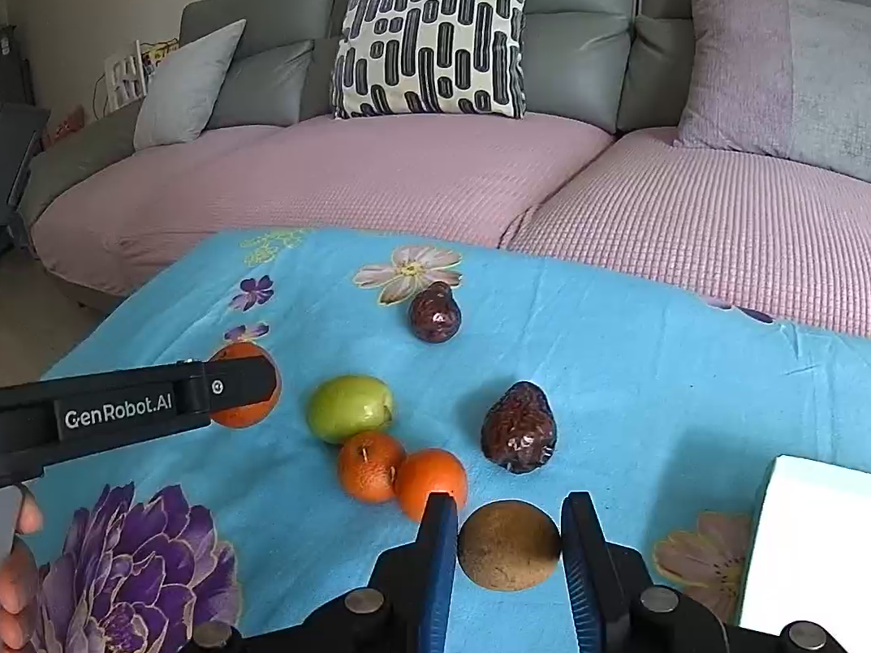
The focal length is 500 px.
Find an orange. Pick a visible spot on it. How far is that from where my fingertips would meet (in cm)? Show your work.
Where the fingertips would meet: at (506, 516), depth: about 12.9 cm
Orange: at (372, 457), depth: about 23.1 cm
Ahead = object depth - fingertip depth = 23.1 - 12.9 = 10.2 cm
Right of the fingertips: about -6.3 cm
Down from the fingertips: about 0.1 cm
Distance = sqrt(ahead^2 + right^2 + down^2) = sqrt(10.2^2 + (-6.3)^2 + 0.1^2) = 12.0 cm
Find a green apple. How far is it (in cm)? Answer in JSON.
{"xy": [345, 405], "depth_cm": 25.1}
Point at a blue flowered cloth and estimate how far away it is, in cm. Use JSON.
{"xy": [674, 397], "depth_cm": 27.4}
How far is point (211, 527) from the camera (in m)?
0.221
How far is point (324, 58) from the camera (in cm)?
100.3
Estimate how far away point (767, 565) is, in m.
0.164
